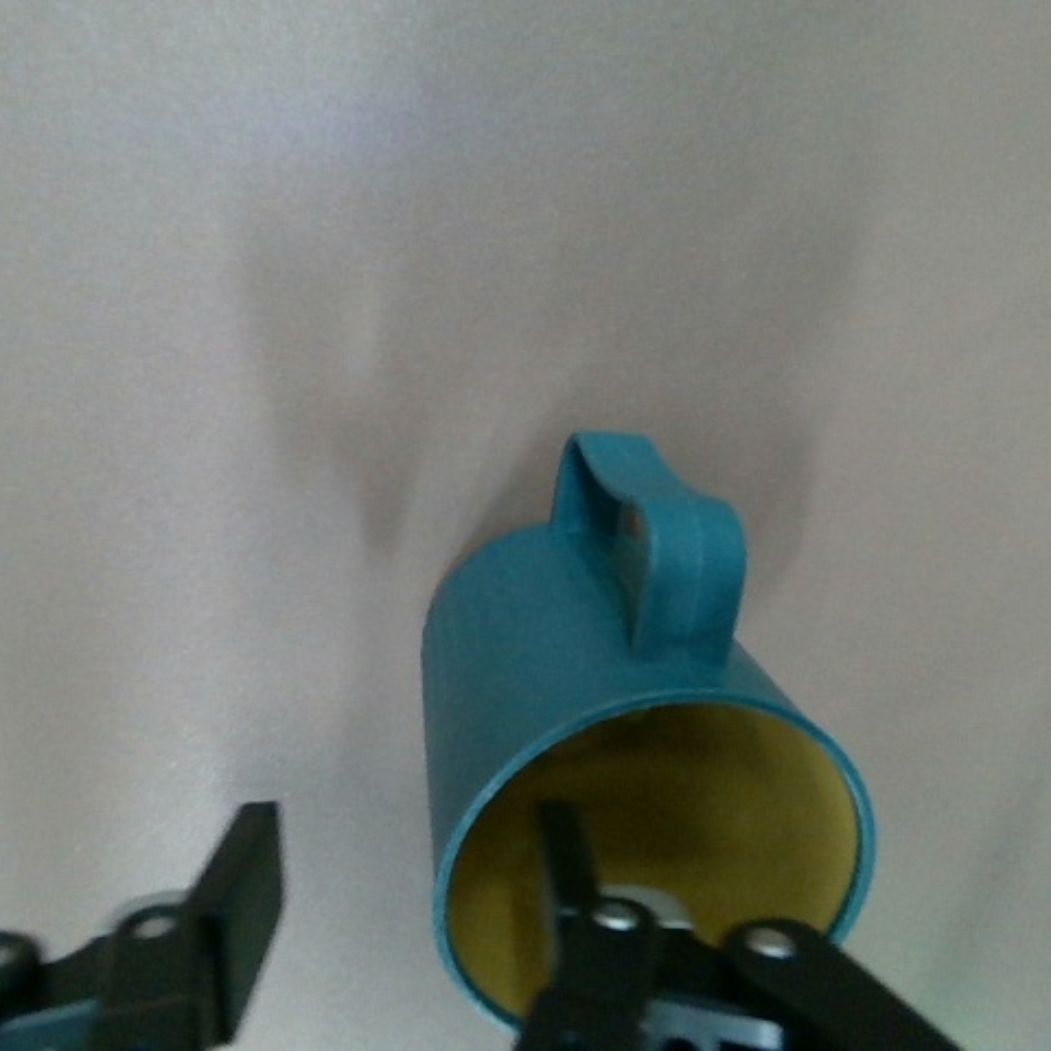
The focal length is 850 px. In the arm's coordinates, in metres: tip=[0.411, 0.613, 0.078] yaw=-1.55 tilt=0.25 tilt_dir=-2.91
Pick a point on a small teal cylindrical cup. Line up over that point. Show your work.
Small teal cylindrical cup: at (587, 677)
Where the gripper would land: (407, 658)
Error right in the picture ≈ 0.032 m
Error up in the picture ≈ 0.038 m (measured parallel to the ground, though from here the point appears below the landing spot)
Picture right, in the arm's axes = (cos(yaw), sin(yaw)) = (cos(-1.55), sin(-1.55)) = (0.021, -1.000)
Picture up, in the arm's axes = (-sin(yaw), cos(yaw)) = (1.000, 0.021)
Move = error right × picture right + error up × picture up = 0.032 × (0.021, -1.000) + 0.038 × (1.000, 0.021) = (0.039, -0.031) m
New position = tip + move = (0.411, 0.613) + (0.039, -0.031) = (0.450, 0.582) m
Distance to move = √(0.039² + (-0.031)²) = 0.050 m
Lined up before moving (within 0.02 m)? 0.050 ≥ 0.02, so no
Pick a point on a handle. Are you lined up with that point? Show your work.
Handle: at (671, 541)
Where the gripper would land: (407, 658)
Error right in the picture ≈ 0.044 m
Error up in the picture ≈ 0.062 m
Picture right, in the arm's axes = (cos(yaw), sin(yaw)) = (cos(-1.55), sin(-1.55)) = (0.021, -1.000)
Picture up, in the arm's axes = (-sin(yaw), cos(yaw)) = (1.000, 0.021)
Move = error right × picture right + error up × picture up = 0.044 × (0.021, -1.000) + 0.062 × (1.000, 0.021) = (0.063, -0.043) m
New position = tip + move = (0.411, 0.613) + (0.063, -0.043) = (0.474, 0.570) m
Distance to move = √(0.063² + (-0.043)²) = 0.076 m
Lined up (within 0.02 m)? 0.076 ≥ 0.02, so no
